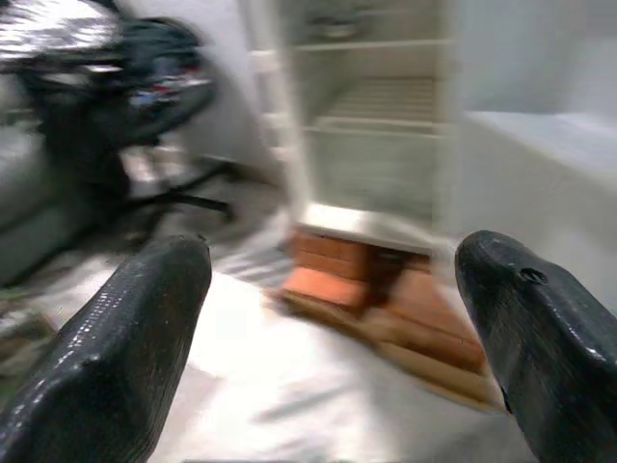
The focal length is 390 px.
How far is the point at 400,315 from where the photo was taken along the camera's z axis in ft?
2.887

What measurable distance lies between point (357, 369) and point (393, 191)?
43.0cm

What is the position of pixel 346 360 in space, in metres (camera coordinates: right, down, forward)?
(0.086, 0.313, 0.935)

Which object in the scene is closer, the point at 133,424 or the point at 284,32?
the point at 133,424

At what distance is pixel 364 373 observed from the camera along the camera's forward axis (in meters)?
0.902

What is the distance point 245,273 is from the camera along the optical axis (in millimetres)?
1228

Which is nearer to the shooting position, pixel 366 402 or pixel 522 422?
pixel 522 422

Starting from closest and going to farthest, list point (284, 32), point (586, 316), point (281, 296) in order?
point (586, 316) < point (284, 32) < point (281, 296)

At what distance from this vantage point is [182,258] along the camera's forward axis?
0.083m

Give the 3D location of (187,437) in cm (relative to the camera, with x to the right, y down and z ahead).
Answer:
(-27.3, 46.0, 85.6)

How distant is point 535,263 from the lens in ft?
0.246

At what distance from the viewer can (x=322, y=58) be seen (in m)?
0.927

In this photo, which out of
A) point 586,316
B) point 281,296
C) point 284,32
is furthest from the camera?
point 281,296

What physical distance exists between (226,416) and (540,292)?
935 millimetres

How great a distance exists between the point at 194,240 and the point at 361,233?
84.9 centimetres

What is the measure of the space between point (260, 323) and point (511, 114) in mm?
792

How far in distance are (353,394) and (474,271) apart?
865 millimetres

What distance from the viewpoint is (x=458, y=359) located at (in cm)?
84.9

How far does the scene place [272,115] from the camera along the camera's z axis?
0.853 metres

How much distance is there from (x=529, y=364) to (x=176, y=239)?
3.07 inches

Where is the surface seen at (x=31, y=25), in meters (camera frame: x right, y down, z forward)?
(-0.762, -0.557, 1.057)

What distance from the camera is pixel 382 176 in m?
0.918
